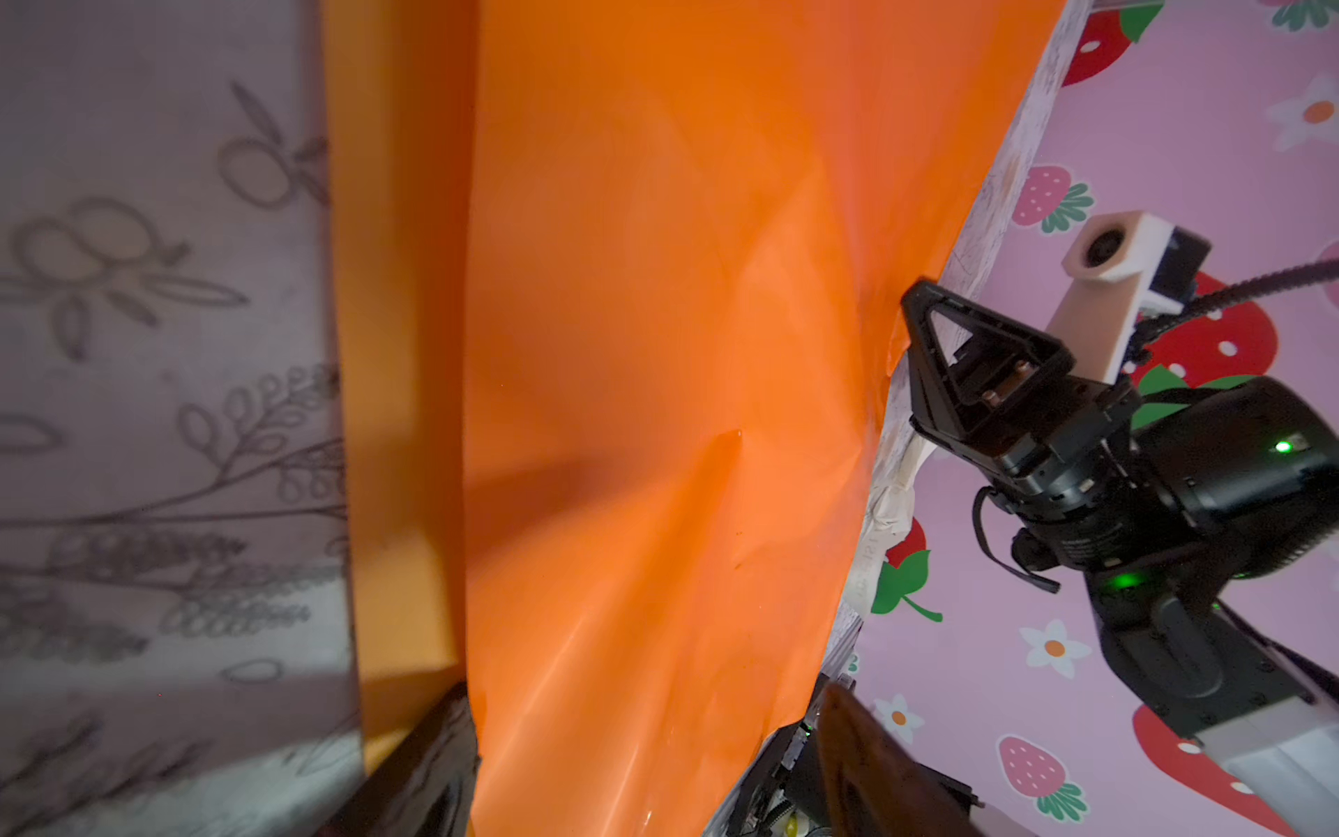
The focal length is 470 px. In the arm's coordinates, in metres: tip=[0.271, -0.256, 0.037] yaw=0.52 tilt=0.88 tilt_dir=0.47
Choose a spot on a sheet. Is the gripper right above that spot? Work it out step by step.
Sheet: pixel (651, 363)
Where the gripper would land: (565, 640)
Gap right in the image ≈ 0.025 m
Gap up in the image ≈ 0.057 m
Image right, in the arm's axes = (cos(yaw), sin(yaw)) = (cos(0.52), sin(0.52)) = (0.868, 0.497)
Image up, in the arm's axes = (-sin(yaw), cos(yaw)) = (-0.497, 0.868)
Move = gap right × image right + gap up × image up = 0.025 × (0.868, 0.497) + 0.057 × (-0.497, 0.868) = (-0.007, 0.062) m
Target = tip + move = (0.271, -0.256) + (-0.007, 0.062) = (0.264, -0.194) m
Length of the move = √((-0.007)² + 0.062²) = 0.062 m
Lined up (within 0.02 m)? 0.062 ≥ 0.02, so no
